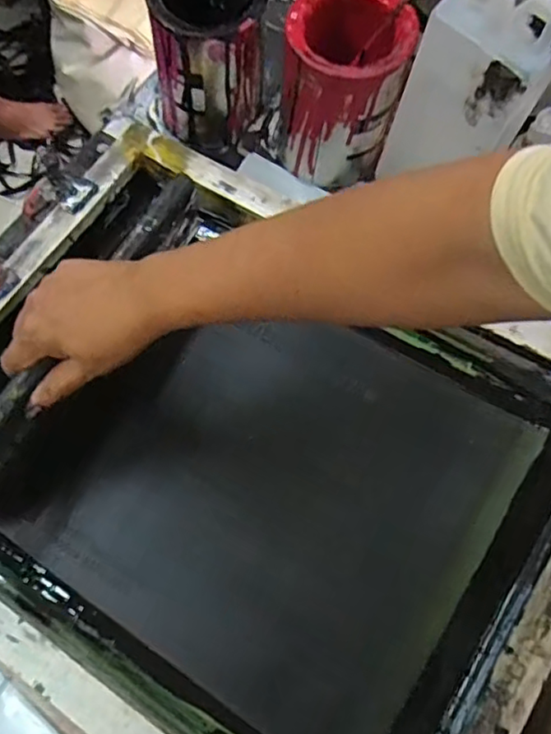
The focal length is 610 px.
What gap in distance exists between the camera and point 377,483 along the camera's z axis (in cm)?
53.7

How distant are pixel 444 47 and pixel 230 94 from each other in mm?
215

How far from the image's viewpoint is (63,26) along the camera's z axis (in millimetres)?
1514

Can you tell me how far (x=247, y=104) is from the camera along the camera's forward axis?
0.643m

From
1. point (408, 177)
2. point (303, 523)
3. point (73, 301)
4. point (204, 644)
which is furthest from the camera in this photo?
point (303, 523)

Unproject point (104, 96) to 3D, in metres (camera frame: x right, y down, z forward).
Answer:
(-0.421, -0.662, 1.521)

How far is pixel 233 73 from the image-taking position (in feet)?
1.948

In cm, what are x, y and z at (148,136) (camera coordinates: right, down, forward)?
(-12.8, -23.0, 61.8)

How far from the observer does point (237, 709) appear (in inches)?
17.68

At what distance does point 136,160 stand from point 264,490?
34.9 centimetres

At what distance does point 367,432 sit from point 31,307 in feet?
0.980

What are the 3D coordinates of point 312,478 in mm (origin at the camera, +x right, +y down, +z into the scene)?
(33, 99, 537)

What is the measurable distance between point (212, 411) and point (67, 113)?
1.457 m

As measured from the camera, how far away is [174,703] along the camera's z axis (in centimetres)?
44.9

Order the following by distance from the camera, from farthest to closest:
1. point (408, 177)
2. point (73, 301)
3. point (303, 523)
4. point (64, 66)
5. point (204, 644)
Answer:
point (64, 66), point (303, 523), point (204, 644), point (73, 301), point (408, 177)

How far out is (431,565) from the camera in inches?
19.88

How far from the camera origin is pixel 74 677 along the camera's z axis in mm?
421

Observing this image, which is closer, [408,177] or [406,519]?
[408,177]

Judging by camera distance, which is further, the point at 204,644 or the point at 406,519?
the point at 406,519

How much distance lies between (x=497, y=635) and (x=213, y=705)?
0.221 m

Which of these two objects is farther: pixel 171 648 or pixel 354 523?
pixel 354 523

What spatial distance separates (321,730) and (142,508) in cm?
21.8

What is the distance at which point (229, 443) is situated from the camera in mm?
534
